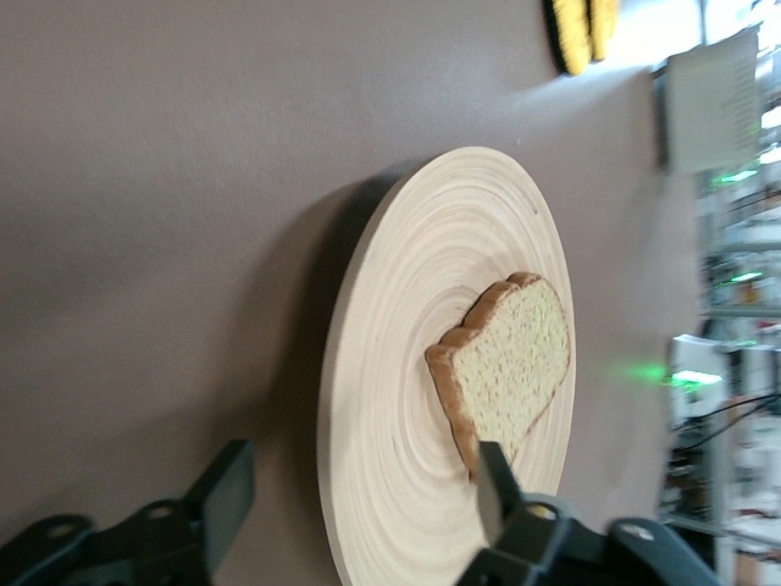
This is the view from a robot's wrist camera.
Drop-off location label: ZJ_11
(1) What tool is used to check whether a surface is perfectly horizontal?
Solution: A spirit level
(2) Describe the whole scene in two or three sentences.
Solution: A slice of bread lies on a round, pale wooden plate on a plain brownish surface, with two black gripper fingers reaching in from the edge of the view. A yellow and black object and a pale boxy object sit farther away. The background is a blurry, cluttered area with shelves, cables and green lights.
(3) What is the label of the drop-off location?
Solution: ZJ_11
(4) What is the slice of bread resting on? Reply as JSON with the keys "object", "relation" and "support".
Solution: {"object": "slice of bread", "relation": "on", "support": "round wooden plate"}
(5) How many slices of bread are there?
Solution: One
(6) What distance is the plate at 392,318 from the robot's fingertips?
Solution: approx. 10.8 centimetres
